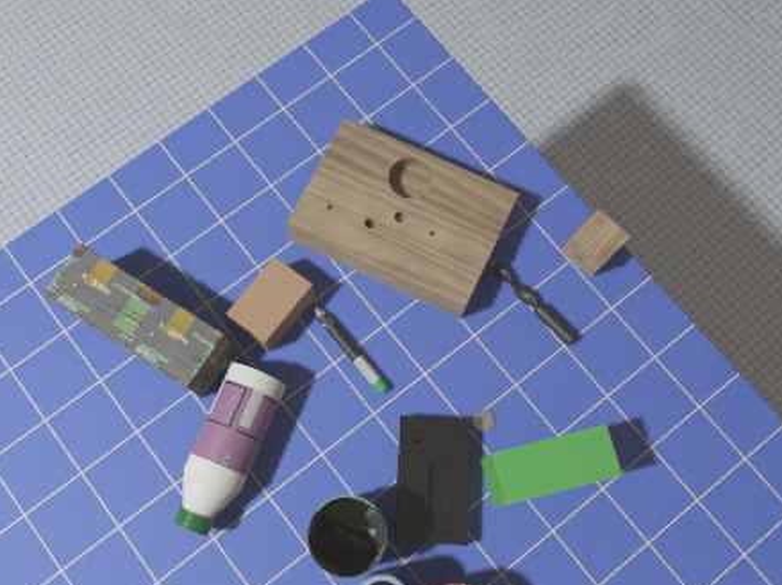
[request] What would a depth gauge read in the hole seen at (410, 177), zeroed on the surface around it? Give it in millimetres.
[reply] around 17 mm
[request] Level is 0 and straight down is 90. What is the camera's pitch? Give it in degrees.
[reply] around 73 deg
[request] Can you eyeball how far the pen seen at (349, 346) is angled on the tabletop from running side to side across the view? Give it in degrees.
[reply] around 50 deg
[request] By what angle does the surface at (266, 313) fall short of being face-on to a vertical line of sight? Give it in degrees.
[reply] around 0 deg
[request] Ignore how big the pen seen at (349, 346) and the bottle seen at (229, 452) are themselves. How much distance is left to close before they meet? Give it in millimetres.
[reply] around 60 mm
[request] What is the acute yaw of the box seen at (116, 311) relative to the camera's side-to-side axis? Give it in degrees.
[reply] around 32 deg
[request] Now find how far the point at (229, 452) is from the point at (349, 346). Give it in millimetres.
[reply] around 138 mm
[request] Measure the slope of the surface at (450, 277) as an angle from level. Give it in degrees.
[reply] around 0 deg
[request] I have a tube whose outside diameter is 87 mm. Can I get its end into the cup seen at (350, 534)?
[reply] no
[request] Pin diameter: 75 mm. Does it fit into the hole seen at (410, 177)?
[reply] no
